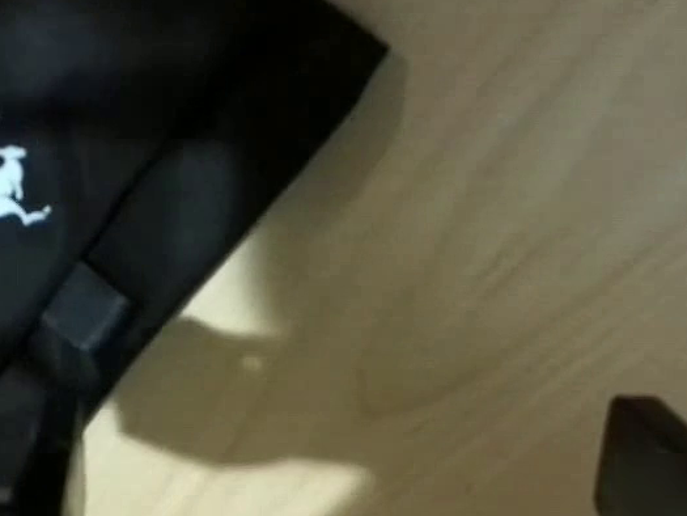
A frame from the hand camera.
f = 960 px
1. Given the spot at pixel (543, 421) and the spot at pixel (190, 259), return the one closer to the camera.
spot at pixel (190, 259)
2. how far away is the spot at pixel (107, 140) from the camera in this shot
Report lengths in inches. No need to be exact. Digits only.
7
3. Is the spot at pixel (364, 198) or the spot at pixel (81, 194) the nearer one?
spot at pixel (81, 194)
